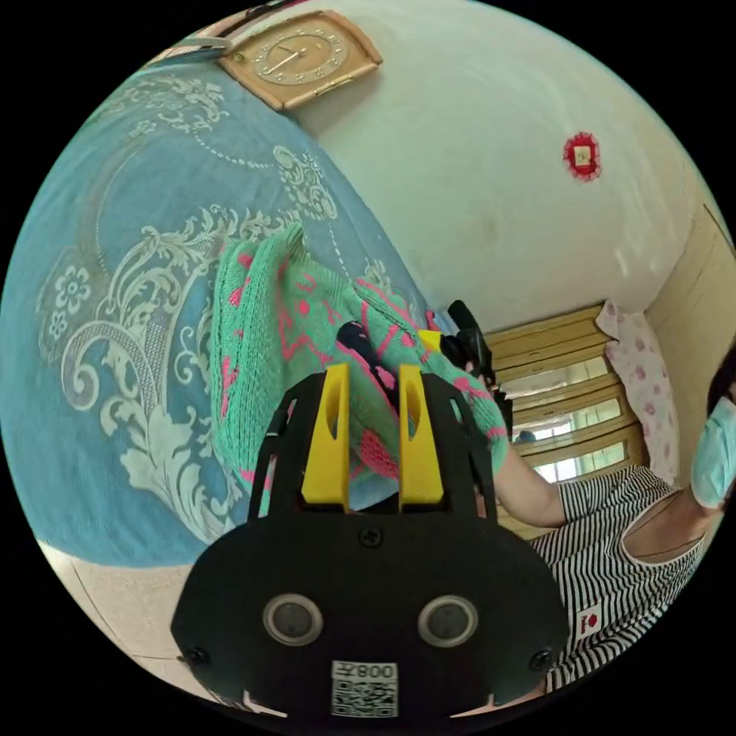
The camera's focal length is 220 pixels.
[request] From the viewpoint of this shot, is the spot at column 519, row 386 under 400 centimeters away?
[reply] Yes
[request] Range to the spot at column 320, row 224?
[reply] 42.7 centimeters.
[request] Is it the spot at column 560, row 389 or the spot at column 216, row 285 that's closer to the camera?
[reply] Should be the spot at column 216, row 285.
[request] Work out how far the spot at column 525, row 378 is from the camera's viewpoint.
[reply] Maybe 164.7 centimeters.
